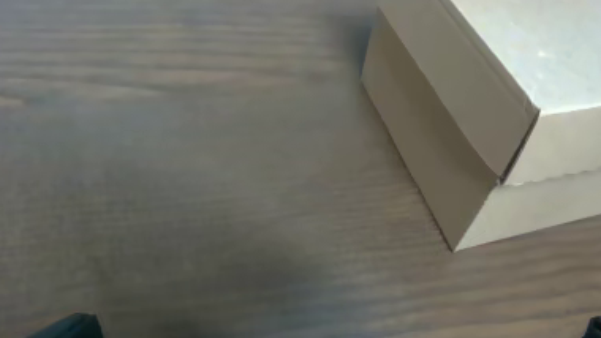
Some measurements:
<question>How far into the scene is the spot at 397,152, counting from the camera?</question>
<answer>0.296 m</answer>
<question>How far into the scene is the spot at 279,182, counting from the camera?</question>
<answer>0.272 m</answer>
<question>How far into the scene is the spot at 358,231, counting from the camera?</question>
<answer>0.258 m</answer>
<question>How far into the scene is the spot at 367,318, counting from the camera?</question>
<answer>0.229 m</answer>
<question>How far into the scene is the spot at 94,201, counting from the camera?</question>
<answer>0.254 m</answer>
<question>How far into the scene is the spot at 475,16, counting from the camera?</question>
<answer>0.209 m</answer>
